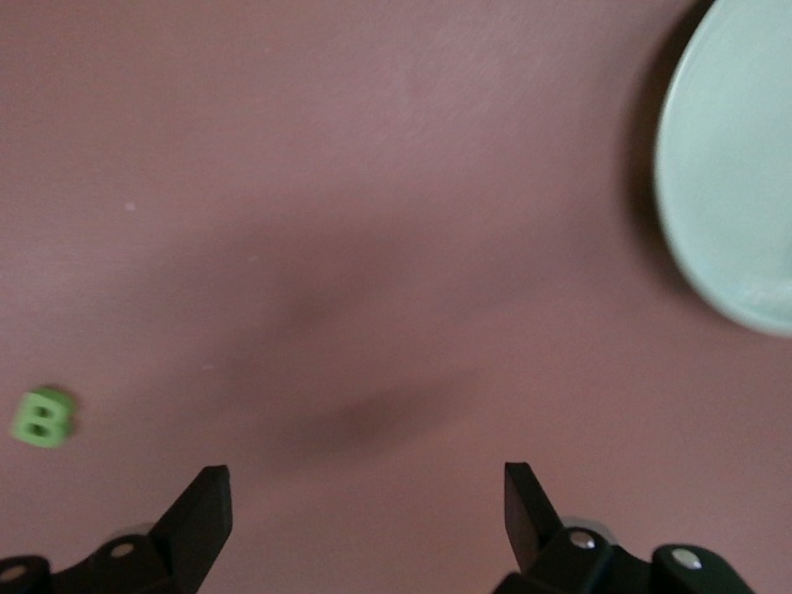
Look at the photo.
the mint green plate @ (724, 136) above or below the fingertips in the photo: above
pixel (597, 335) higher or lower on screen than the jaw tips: higher
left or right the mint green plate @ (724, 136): right
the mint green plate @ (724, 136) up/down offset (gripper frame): up: 5 inches
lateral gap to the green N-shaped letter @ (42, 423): left: 7 inches
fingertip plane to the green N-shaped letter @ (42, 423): 4 inches
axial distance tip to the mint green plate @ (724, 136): 4 inches
